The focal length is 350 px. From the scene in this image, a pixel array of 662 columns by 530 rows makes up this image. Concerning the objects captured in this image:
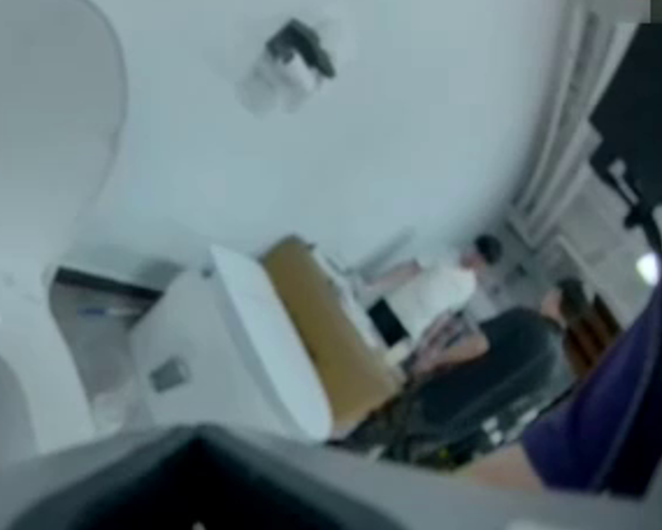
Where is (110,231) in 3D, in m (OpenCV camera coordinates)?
(-0.658, -0.104, 0.914)

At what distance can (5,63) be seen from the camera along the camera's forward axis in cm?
23.9

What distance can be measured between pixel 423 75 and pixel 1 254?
1416mm

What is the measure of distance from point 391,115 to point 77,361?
1.404 m

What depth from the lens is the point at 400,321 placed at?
2.530 m

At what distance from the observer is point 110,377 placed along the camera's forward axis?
921mm

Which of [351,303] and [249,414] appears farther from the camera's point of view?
[351,303]

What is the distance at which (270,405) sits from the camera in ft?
2.851

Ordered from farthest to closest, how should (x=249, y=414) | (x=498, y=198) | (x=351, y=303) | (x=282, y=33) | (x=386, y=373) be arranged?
(x=498, y=198), (x=351, y=303), (x=386, y=373), (x=249, y=414), (x=282, y=33)

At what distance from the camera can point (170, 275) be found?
130.0 centimetres

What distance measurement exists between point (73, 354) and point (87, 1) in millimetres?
965

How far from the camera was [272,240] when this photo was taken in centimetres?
155.7

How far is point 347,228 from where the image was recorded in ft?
6.313

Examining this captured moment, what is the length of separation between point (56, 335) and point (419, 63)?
135.6 centimetres

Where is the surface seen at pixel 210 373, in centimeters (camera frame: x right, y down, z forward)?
(-32.7, 31.5, 93.8)

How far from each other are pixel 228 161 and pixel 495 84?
4.640ft

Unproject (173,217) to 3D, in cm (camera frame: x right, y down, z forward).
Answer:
(-49.8, -15.7, 104.3)

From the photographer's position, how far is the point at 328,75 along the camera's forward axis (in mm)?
866

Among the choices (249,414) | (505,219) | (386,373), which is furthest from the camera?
(505,219)

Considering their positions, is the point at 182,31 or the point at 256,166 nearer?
the point at 182,31

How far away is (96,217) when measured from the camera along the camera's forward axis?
83.6 cm

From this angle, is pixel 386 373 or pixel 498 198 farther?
pixel 498 198

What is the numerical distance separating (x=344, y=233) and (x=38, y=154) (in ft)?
5.518
